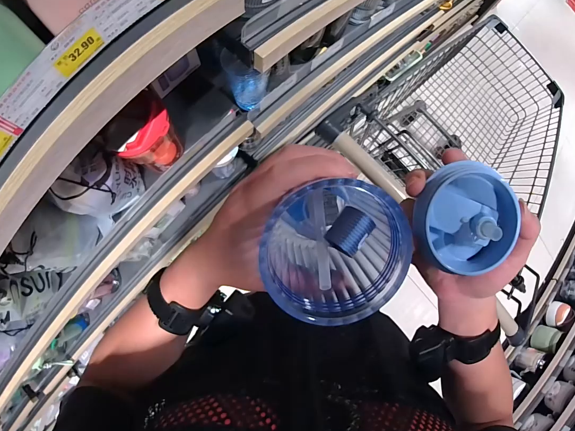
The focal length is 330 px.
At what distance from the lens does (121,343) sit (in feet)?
0.935

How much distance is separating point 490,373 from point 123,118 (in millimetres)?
506

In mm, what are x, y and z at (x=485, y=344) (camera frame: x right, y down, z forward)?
(208, 131, 278)

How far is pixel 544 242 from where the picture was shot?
1.452 meters

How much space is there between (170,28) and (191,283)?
201mm

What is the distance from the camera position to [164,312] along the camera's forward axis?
0.273 meters

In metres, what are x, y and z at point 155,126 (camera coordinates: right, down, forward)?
(-0.153, -0.105, 0.352)

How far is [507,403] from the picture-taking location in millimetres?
283

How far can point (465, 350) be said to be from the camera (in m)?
0.284

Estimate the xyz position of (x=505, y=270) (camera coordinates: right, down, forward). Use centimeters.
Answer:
(18.3, 4.3, 22.8)

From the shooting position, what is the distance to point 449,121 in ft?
3.314

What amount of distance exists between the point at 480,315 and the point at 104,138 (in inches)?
17.96

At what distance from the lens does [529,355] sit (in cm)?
117.6

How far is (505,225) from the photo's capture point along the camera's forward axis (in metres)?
0.209

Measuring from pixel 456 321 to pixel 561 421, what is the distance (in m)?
1.222

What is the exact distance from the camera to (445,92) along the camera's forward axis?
1012 mm
